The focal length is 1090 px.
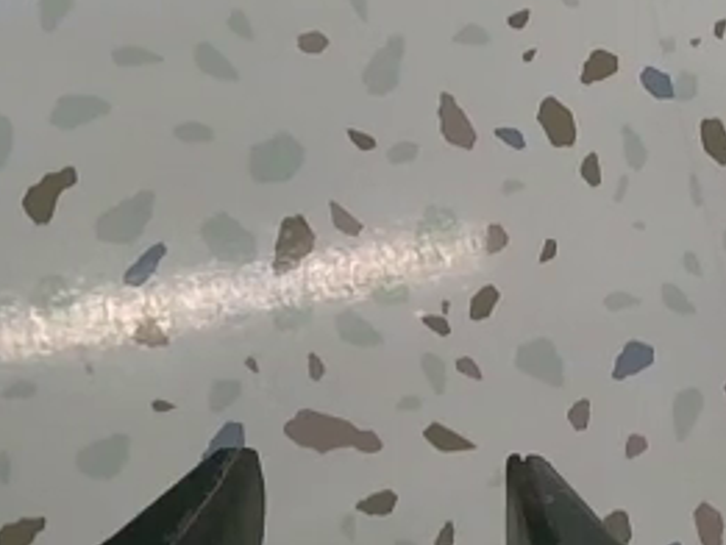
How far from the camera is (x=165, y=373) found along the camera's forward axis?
32.1cm

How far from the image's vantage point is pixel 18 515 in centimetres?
29.9

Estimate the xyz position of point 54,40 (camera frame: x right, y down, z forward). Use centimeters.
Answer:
(-9.1, -6.8, 32.8)

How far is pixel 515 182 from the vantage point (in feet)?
1.23

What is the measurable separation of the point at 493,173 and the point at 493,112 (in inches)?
0.87

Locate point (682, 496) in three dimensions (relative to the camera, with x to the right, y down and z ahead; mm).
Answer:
(113, 79, 374)

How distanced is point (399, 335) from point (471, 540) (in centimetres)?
7.0

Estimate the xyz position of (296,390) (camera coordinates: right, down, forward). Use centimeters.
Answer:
(-2.0, 3.6, 33.3)

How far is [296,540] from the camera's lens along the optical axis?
32.4 centimetres

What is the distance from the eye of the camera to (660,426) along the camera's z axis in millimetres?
377

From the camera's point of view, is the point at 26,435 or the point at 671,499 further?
the point at 671,499

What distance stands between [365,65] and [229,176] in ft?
0.20

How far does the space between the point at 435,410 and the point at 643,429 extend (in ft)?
0.26

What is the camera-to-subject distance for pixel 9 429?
0.30m

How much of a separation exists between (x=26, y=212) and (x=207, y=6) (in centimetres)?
8.7

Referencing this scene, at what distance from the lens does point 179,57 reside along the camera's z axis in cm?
34.1

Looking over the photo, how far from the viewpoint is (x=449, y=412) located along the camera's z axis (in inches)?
13.74

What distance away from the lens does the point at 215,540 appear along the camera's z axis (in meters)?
0.11

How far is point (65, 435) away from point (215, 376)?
45mm
